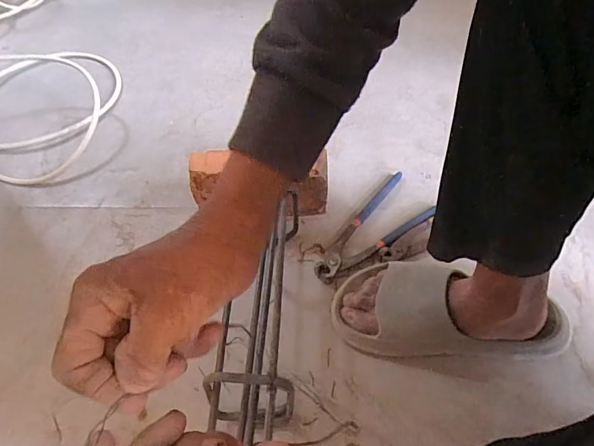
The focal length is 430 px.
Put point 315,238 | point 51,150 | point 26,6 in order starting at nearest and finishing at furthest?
1. point 315,238
2. point 51,150
3. point 26,6

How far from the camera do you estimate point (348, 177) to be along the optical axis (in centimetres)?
68.1

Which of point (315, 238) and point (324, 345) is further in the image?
point (315, 238)

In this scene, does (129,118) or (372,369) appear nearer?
(372,369)

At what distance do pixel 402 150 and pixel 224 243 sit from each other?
1.770ft

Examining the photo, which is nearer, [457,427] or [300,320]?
[457,427]

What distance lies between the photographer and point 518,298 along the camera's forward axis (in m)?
0.46

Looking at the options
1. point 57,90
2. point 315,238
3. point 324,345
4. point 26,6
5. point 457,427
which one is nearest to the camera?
point 457,427

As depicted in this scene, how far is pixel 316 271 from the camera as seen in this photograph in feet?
1.93

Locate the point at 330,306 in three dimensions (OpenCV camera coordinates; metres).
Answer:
(0.044, 0.109, 0.566)

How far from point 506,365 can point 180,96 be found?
67.6 centimetres

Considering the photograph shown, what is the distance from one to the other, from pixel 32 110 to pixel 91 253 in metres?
0.37

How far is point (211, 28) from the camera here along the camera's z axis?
3.096 ft

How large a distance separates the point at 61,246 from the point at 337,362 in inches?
16.65

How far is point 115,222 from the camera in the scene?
25.77 inches

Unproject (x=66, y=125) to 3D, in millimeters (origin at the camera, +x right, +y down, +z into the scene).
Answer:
(-410, -173, 767)

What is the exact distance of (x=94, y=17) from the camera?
3.074 feet

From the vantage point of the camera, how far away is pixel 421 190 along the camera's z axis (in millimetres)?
671

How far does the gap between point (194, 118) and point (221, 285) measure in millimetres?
603

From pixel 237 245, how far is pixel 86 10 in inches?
37.39

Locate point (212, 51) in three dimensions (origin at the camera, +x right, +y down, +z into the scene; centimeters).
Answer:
(-17.6, -35.5, 89.7)

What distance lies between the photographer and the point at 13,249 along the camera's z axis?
0.63 meters

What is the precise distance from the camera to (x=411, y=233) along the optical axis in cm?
61.0
